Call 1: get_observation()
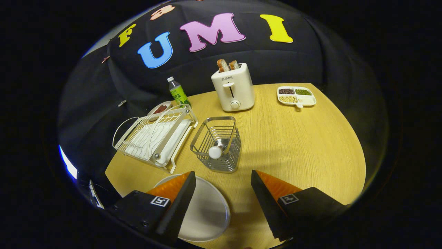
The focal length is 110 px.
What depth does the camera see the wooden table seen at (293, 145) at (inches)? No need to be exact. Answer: Around 9 inches.
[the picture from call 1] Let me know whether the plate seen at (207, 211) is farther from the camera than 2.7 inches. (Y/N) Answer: Y.
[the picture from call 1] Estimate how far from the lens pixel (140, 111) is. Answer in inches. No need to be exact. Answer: Around 36 inches.
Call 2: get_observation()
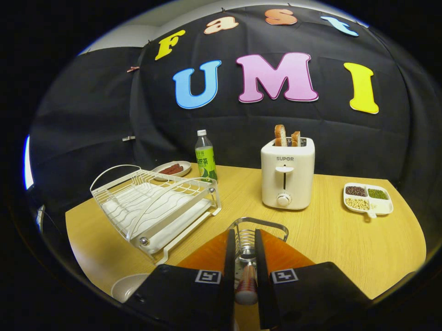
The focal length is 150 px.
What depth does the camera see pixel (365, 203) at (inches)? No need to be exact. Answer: Around 10 inches.
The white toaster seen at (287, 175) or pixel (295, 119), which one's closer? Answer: The white toaster seen at (287, 175).
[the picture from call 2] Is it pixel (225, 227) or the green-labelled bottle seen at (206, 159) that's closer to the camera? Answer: Pixel (225, 227).
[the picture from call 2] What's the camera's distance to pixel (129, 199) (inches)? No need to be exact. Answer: Around 18 inches.
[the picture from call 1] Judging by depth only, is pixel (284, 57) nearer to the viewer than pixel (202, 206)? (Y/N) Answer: N.
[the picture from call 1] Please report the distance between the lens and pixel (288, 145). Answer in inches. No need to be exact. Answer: Around 10 inches.
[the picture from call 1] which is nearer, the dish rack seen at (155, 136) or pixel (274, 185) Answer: Pixel (274, 185).
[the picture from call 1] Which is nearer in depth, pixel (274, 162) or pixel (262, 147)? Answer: Pixel (274, 162).
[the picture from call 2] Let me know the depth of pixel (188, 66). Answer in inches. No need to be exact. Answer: Around 27 inches.
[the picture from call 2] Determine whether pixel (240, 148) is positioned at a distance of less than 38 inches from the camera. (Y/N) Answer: Y.
